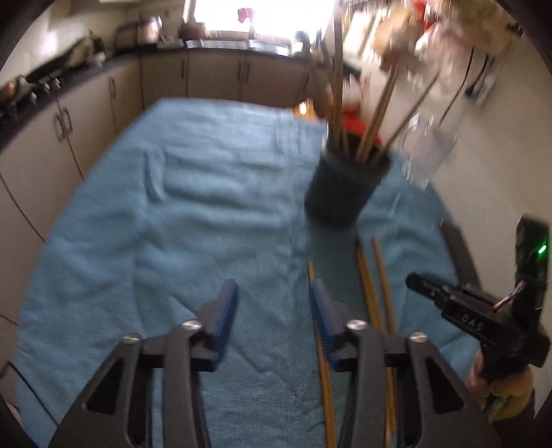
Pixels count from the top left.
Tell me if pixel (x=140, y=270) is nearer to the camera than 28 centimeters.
yes
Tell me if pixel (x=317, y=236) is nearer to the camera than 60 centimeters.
yes
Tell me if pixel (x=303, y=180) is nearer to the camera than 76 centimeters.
yes
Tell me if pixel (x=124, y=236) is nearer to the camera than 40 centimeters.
yes
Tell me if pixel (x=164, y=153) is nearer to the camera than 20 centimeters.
no
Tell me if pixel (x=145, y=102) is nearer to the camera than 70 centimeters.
no
